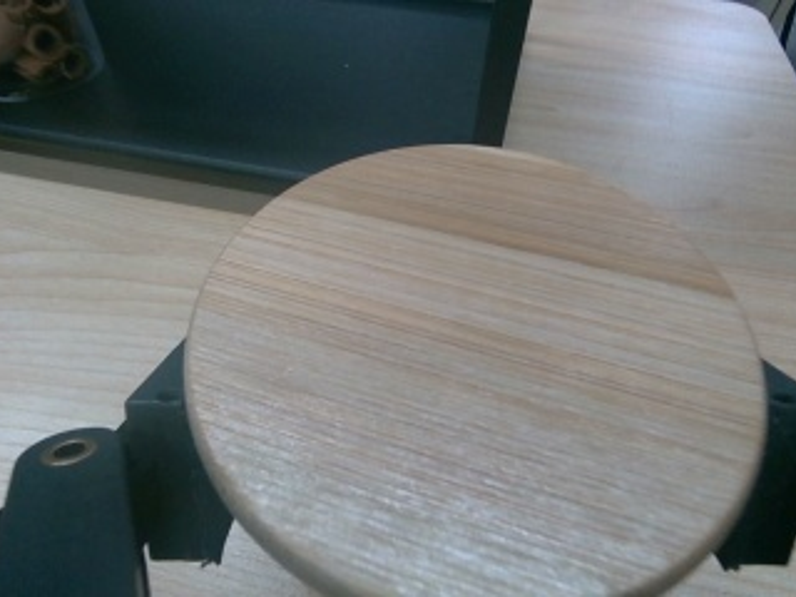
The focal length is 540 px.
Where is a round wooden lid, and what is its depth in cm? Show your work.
Pixel: (476, 381)
Edges: (187, 370), (759, 370)
Size in pixels = 759 − 187 = 572 px
True size ≈ 7.5 cm
Depth = focal length × true size ÷ size in pixels = 540 × 7.5 ÷ 572 = 7.1 cm
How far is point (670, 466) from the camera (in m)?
0.06
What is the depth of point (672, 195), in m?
0.23
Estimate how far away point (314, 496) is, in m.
0.06
